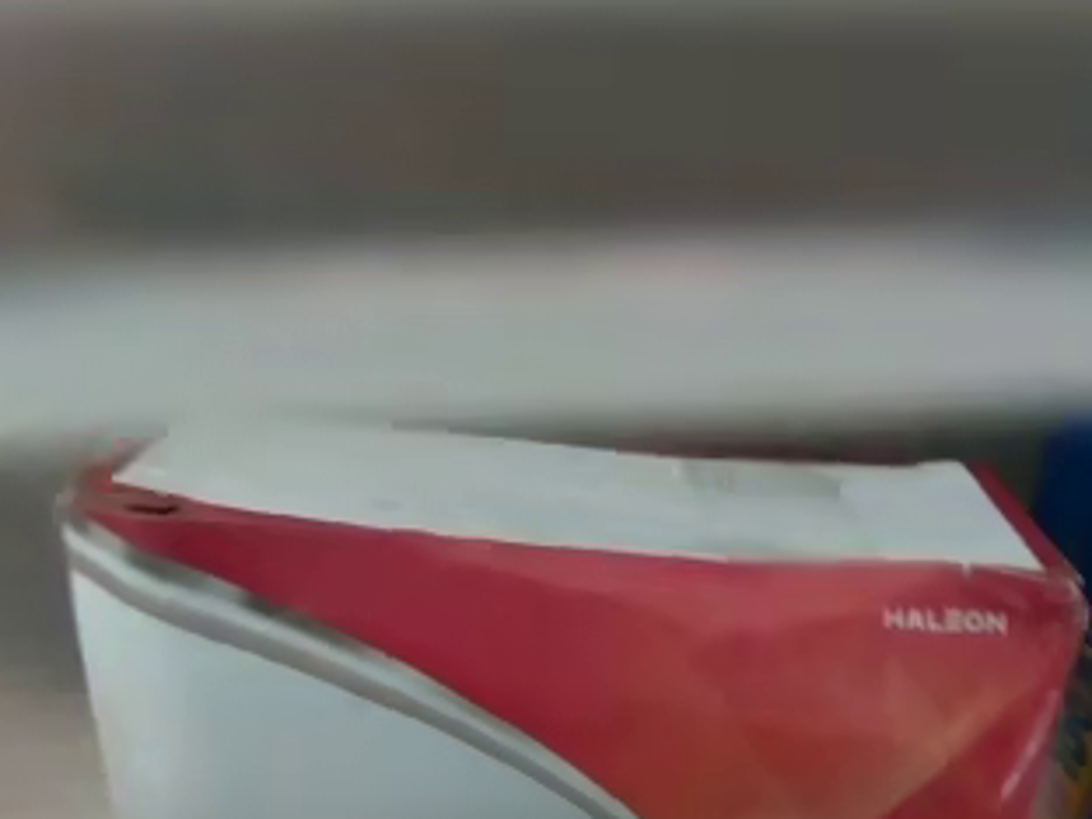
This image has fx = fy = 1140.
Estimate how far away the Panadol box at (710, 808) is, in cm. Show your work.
Actual span ≈ 6.2 cm
Edge pixels: (117, 808), (1034, 808)
Span in pixels = 1034 - 117 = 917 px
Depth = focal length × actual span / span in pixels = 1140 × 6.2 / 917 = 7.7 cm
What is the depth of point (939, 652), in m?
0.08
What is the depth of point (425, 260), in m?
0.11
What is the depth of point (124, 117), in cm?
10.4
